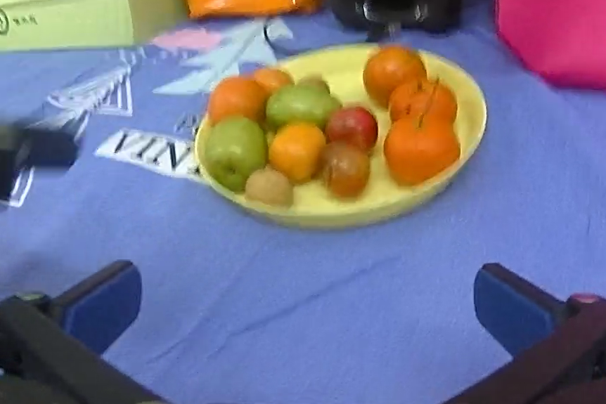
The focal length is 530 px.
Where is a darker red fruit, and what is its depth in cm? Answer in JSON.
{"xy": [346, 171], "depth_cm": 29.2}
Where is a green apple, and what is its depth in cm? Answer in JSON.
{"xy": [236, 147], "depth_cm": 31.2}
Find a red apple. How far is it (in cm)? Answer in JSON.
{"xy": [351, 125], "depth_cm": 32.1}
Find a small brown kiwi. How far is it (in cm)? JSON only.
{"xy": [268, 187], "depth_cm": 29.0}
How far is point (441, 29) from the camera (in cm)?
46.7
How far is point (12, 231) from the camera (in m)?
0.30
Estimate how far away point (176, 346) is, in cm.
22.3
